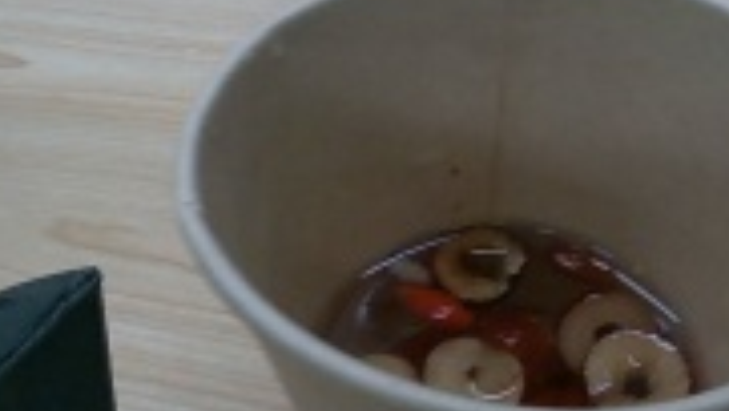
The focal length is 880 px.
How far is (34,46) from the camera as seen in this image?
0.813 ft

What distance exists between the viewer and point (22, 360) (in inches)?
2.93

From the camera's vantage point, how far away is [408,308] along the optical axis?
14.1cm

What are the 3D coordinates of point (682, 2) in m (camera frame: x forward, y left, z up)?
(0.104, -0.038, 0.024)

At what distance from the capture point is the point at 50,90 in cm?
23.4

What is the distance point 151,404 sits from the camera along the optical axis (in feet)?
0.555

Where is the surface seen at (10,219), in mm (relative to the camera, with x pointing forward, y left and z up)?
(204, 80, -3)

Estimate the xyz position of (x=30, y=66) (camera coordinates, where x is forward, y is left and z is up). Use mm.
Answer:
(241, 89, 37)

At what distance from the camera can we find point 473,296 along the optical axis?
141 mm

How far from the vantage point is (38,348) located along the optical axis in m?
0.077

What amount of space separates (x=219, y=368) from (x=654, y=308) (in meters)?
0.085

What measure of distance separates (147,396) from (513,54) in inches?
3.85

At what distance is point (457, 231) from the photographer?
15.0cm

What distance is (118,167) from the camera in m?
0.213
